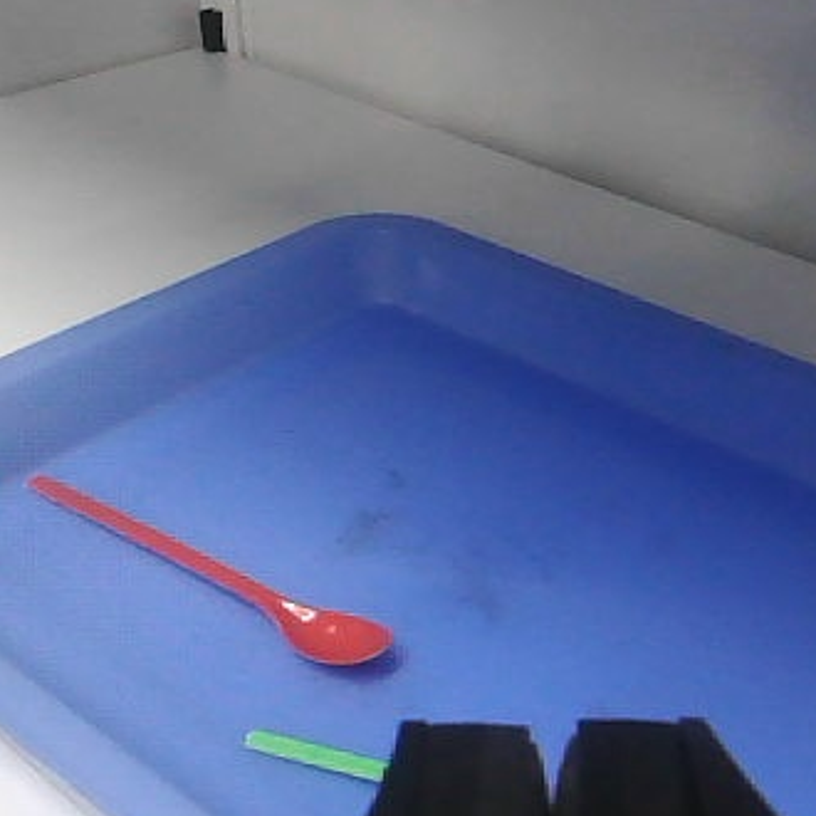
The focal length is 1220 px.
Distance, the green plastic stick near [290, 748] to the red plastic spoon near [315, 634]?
distance from the green plastic stick near [290, 748] to the red plastic spoon near [315, 634] is roughly 3.3 cm
